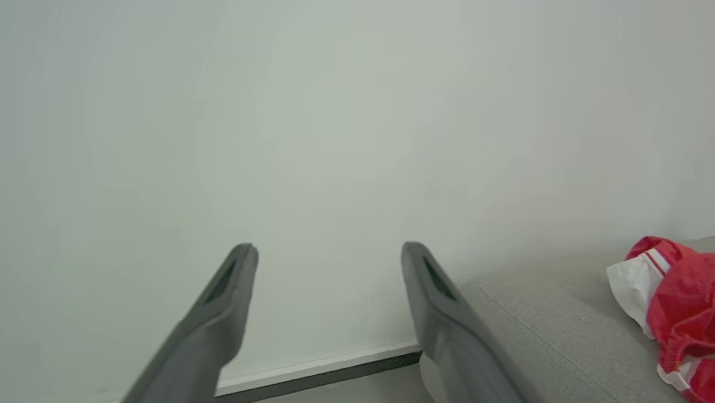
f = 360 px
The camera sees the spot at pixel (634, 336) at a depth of 469 mm.
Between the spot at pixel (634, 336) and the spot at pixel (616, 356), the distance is 48 mm.
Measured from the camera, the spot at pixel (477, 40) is 599 mm away.
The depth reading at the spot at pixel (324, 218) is 593 mm.
